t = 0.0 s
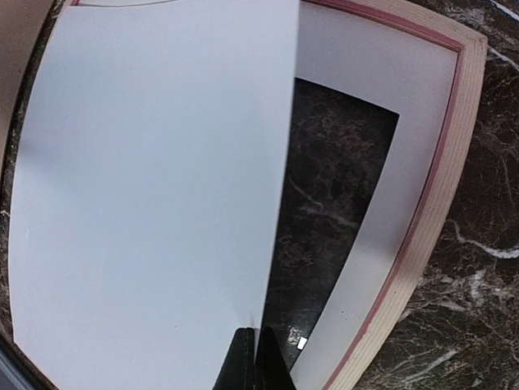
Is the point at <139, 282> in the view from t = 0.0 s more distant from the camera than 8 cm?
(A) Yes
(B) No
(A)
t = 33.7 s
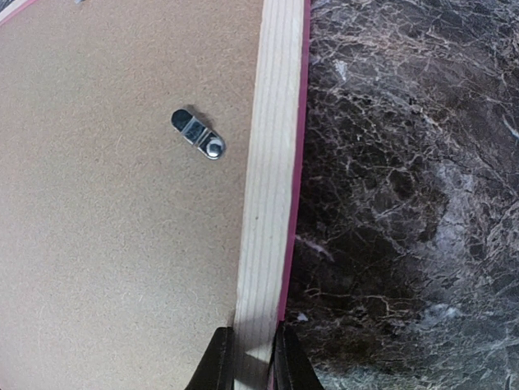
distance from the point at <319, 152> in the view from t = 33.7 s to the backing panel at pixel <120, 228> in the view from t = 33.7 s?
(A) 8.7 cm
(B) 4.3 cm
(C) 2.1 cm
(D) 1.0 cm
(A)
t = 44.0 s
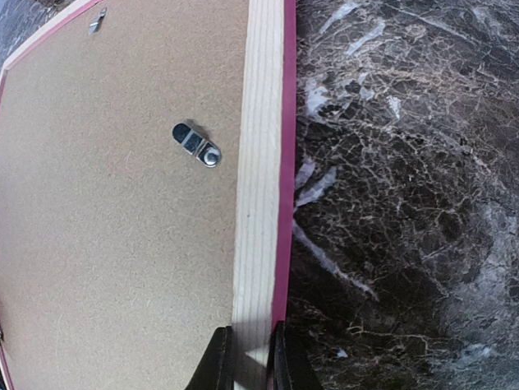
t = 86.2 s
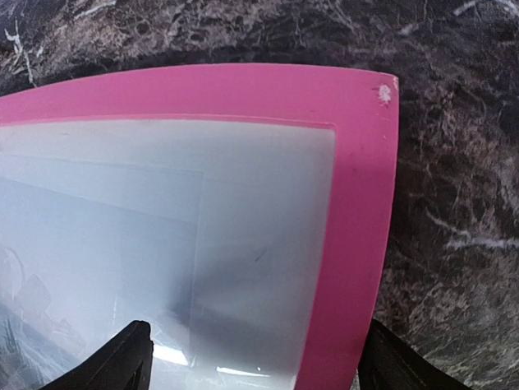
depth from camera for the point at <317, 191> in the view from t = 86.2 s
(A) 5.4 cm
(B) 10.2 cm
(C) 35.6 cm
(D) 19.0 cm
(B)
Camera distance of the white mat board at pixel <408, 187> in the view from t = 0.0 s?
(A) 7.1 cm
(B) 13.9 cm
(B)
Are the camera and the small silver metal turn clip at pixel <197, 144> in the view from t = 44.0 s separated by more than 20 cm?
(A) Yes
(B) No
(B)
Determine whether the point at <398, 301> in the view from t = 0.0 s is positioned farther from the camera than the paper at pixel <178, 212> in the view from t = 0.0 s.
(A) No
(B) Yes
(A)
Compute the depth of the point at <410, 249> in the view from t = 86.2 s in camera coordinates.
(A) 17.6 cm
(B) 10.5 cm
(B)
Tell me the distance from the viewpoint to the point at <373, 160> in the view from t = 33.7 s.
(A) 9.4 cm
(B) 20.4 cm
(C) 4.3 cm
(A)
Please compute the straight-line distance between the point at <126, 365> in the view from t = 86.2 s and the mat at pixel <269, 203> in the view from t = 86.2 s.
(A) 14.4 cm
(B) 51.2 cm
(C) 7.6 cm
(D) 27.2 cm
(C)
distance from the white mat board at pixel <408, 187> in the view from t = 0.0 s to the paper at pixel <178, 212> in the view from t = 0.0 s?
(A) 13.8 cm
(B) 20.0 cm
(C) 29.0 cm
(A)
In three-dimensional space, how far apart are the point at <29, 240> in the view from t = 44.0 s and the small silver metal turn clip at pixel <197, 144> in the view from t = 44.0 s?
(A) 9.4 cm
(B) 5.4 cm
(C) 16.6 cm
(C)
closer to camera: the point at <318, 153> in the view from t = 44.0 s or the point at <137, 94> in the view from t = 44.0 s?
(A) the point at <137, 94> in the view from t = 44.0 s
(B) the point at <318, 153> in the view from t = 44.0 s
(B)
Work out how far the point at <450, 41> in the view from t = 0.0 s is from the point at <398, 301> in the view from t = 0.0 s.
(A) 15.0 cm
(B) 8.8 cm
(A)
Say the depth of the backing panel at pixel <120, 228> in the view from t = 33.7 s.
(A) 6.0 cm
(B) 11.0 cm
(B)
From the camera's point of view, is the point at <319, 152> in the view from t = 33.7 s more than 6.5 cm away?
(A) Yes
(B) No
(A)
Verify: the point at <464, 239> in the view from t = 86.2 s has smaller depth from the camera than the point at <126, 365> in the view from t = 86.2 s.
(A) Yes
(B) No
(B)
